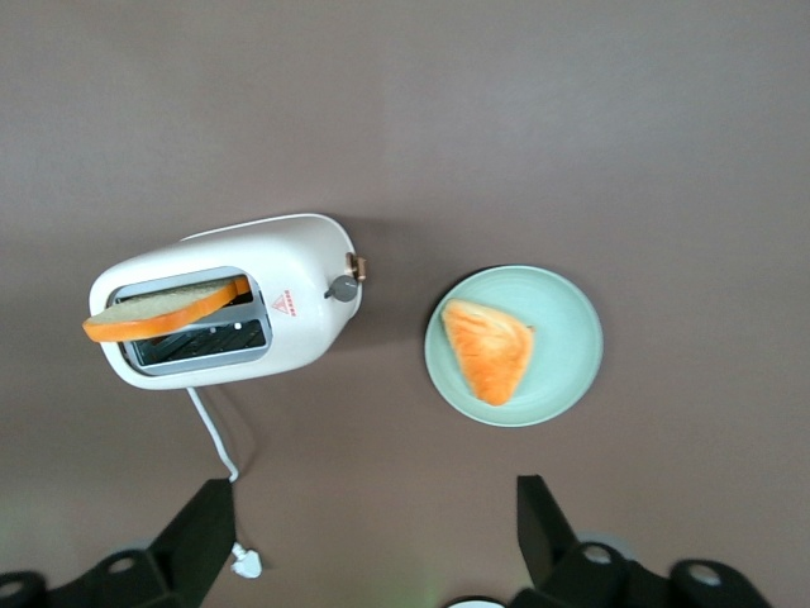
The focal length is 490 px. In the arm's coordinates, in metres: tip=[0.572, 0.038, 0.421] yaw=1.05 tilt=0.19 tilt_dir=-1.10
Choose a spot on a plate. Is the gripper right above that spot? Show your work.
Plate: at (538, 297)
Going straight down, the gripper lands at: (440, 247)
Gap right in the picture ≈ 0.113 m
Gap up in the picture ≈ -0.056 m
Picture right, in the arm's axes = (cos(yaw), sin(yaw)) = (cos(1.05), sin(1.05)) = (0.498, 0.867)
Picture up, in the arm's axes = (-sin(yaw), cos(yaw)) = (-0.867, 0.498)
Move = gap right × picture right + gap up × picture up = 0.113 × (0.498, 0.867) + (-0.056) × (-0.867, 0.498) = (0.105, 0.070) m
Target = tip + move = (0.572, 0.038) + (0.105, 0.070) = (0.677, 0.108) m
Length of the move = √(0.105² + 0.070²) = 0.126 m
Lined up (within 0.02 m)? 0.126 ≥ 0.02, so no
